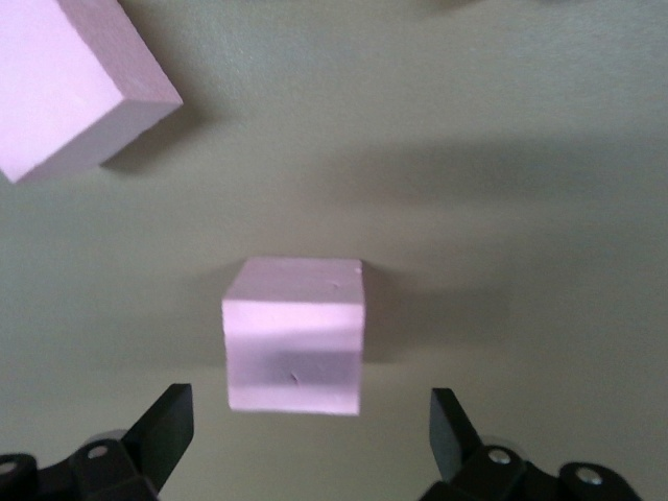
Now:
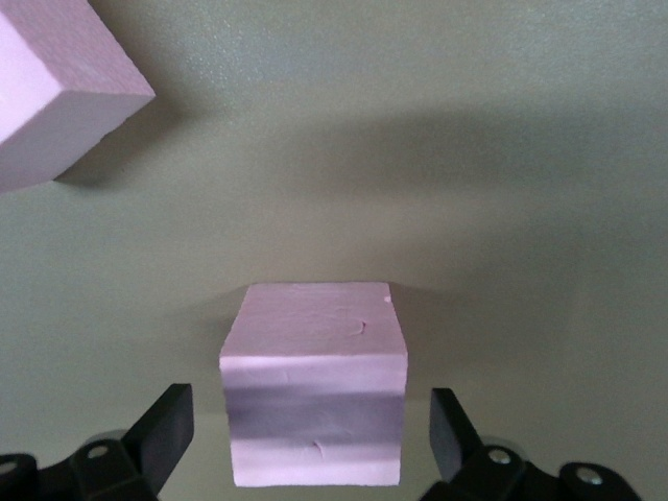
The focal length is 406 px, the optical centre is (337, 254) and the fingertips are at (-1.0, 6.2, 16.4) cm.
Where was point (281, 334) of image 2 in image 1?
[270, 289]
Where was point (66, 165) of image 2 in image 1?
[111, 153]
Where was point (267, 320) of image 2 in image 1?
[261, 280]
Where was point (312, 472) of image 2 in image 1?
[291, 398]
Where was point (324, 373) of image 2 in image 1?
[301, 317]
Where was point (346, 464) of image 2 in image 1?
[316, 394]
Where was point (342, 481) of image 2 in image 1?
[314, 409]
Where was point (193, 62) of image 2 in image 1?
[213, 78]
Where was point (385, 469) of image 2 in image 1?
[347, 399]
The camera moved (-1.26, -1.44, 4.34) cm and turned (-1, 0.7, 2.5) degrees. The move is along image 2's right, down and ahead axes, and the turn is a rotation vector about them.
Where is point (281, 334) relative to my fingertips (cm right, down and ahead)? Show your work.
In image 1: (270, 289)
Lens distortion: small
Corrected for the turn = (270, 289) rotated by (1, -0.7, -2.5) degrees = (266, 285)
Parallax in y = 285 - 334 = -49 px
Pixels from centre = 285 - 254 = 31 px
Depth = (focal length * move down - pixels from centre * move ahead) / parallax = (406 * (-1.44) - 31 * 4.34) / (-49) = (-584.64 - 134.54) / (-49) = -719.18 / (-49) = 14.7 cm
Right of the camera = (x - centre x) * depth / focal length = (281 - 337) * 14.7 / 406 = -2.0 cm
Down from the camera = (y - centre y) * depth / focal length = (334 - 254) * 14.7 / 406 = 2.9 cm
From the fingertips = (right, down, depth) - fingertips = (-2.0, 2.9, 14.7) - (-1.0, 6.2, 16.4) = (-1.0, -3.3, -1.7) cm
Between the fingers? no
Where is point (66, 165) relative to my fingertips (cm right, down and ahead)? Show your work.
In image 1: (111, 153)
Lens distortion: small
Corrected for the turn = (111, 153) rotated by (1, -0.7, -2.5) degrees = (99, 155)
Parallax in x = 99 - 66 = 33 px
Pixels from centre = 99 - 337 = -238 px
Depth = (focal length * move right - pixels from centre * move ahead) / parallax = (406 * (-1.26) - (-238) * 4.34) / 33 = (-511.56 - (-1032.92)) / 33 = 521.36 / 33 = 15.8 cm
Right of the camera = (x - centre x) * depth / focal length = (66 - 337) * 15.8 / 406 = -10.5 cm
Down from the camera = (y - centre y) * depth / focal length = (165 - 254) * 15.8 / 406 = -3.5 cm
From the fingertips = (right, down, depth) - fingertips = (-10.5, -3.5, 15.8) - (-1.0, 6.2, 16.4) = (-9.5, -9.7, -0.6) cm
Between the fingers? no
